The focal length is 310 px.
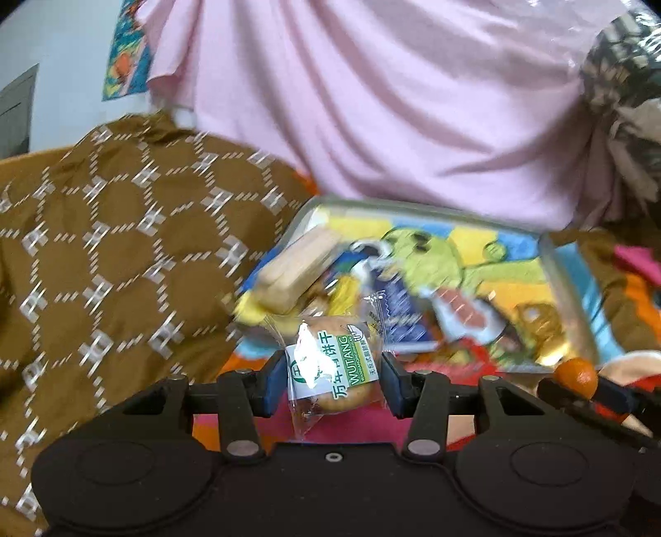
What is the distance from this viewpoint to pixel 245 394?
0.084m

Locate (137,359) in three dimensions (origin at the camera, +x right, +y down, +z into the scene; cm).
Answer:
(-15.7, 5.9, 20.5)

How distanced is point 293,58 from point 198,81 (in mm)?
172

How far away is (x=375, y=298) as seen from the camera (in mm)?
291

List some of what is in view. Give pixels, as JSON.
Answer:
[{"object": "striped blanket", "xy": [343, 426]}]

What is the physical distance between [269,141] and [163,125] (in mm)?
177

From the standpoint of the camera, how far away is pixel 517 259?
1.214 ft

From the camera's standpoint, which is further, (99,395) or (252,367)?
(252,367)

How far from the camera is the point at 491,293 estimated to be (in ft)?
1.059

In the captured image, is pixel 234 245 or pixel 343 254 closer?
pixel 234 245

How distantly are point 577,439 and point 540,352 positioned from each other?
239 mm

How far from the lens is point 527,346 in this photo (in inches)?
10.10

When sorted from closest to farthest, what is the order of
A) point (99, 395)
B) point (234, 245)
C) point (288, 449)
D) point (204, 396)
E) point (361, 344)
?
point (288, 449) < point (204, 396) < point (361, 344) < point (99, 395) < point (234, 245)

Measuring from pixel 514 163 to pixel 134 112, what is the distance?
0.811m

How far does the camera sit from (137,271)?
0.253 meters

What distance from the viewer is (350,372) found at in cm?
13.9

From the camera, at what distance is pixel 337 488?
0.049 m

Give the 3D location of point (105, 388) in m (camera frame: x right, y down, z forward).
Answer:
(-0.177, 0.080, 0.182)
